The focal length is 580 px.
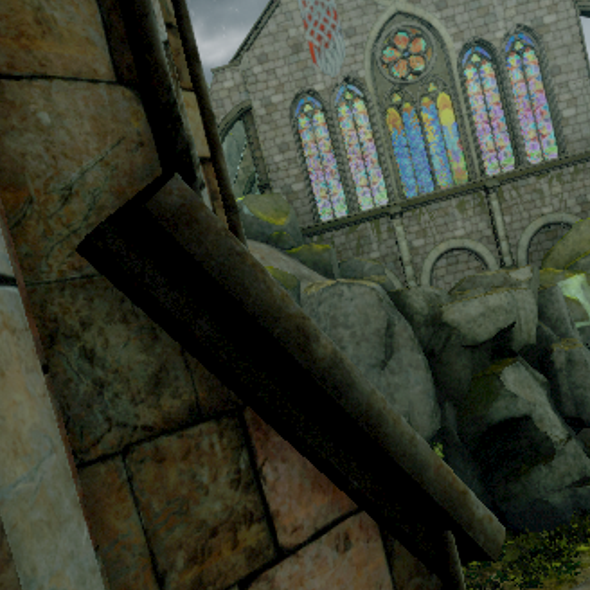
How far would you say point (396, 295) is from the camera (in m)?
17.0

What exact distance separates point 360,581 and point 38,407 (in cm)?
125

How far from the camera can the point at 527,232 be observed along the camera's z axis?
1206 inches

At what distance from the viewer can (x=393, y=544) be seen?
6.37 ft

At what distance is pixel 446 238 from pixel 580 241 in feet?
20.2

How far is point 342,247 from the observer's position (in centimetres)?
3114

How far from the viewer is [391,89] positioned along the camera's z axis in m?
31.7

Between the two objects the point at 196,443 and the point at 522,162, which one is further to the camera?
the point at 522,162

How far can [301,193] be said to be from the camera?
31569 mm

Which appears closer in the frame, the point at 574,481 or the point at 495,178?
the point at 574,481

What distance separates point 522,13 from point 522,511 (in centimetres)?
2596

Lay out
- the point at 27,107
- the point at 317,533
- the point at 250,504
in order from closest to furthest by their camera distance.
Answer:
the point at 27,107
the point at 250,504
the point at 317,533

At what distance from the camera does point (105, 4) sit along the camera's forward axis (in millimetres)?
1628

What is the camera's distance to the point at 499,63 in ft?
103

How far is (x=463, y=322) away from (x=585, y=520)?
611cm

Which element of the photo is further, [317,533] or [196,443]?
[317,533]

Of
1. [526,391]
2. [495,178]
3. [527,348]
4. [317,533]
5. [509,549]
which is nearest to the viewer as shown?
[317,533]

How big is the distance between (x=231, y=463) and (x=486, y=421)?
15664mm

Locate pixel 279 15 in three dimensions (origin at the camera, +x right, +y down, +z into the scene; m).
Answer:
(-0.90, -14.23, 31.98)

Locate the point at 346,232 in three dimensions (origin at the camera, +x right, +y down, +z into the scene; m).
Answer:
(2.63, -3.07, 31.16)

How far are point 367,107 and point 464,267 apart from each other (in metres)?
9.75

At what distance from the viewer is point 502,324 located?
1696cm

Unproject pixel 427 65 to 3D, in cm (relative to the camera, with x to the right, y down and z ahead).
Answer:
(666, -1145, 3158)
